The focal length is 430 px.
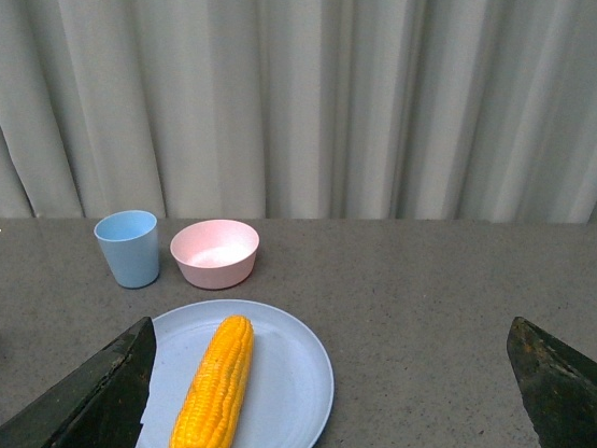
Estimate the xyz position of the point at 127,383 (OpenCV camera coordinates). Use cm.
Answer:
(-3.4, 3.1, 8.3)

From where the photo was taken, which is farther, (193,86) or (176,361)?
(193,86)

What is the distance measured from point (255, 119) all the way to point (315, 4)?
178 millimetres

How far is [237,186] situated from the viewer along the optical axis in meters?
0.695

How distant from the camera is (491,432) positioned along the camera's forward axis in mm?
382

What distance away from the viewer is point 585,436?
0.077 meters

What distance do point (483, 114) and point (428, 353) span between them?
0.407 metres

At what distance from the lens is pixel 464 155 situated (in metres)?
0.690

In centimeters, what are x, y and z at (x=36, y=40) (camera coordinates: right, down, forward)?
(-37.0, -25.9, 59.3)

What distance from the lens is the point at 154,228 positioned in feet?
1.765

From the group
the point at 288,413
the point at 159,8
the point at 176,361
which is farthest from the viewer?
the point at 159,8

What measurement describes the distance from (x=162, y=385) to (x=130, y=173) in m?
0.374

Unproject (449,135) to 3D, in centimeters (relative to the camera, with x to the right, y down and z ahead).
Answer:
(23.2, -13.7, 66.9)

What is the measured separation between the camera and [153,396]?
15.86 inches

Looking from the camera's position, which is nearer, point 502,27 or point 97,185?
point 502,27

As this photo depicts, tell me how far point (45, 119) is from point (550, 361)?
71.9 cm

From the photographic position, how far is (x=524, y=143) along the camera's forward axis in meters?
0.662

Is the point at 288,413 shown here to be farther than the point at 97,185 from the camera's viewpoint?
No

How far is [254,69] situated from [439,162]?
323 mm

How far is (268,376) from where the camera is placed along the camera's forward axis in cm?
42.7

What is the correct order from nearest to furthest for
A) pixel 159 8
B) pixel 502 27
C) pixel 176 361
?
pixel 176 361 → pixel 159 8 → pixel 502 27

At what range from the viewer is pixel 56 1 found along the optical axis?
0.564m

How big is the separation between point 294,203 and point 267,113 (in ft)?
0.511
